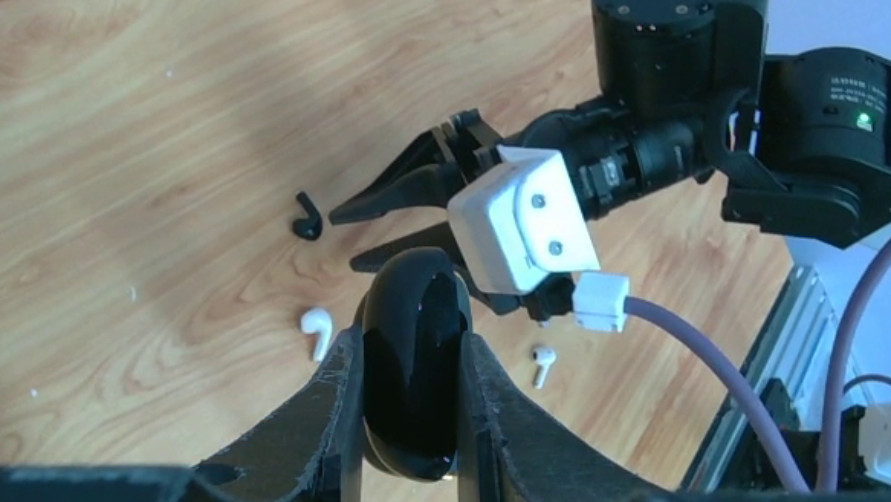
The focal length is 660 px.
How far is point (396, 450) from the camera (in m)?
0.14
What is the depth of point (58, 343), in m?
0.31
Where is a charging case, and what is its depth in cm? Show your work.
Location: (413, 406)
Opposite edges: (416, 248), (416, 479)
Span in pixels = 479 - 248 = 231 px
True span ~ 5.0 cm
Distance from the camera = focal length * true span / span in pixels = 660 * 5.0 / 231 = 14.3 cm
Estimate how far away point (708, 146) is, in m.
0.30
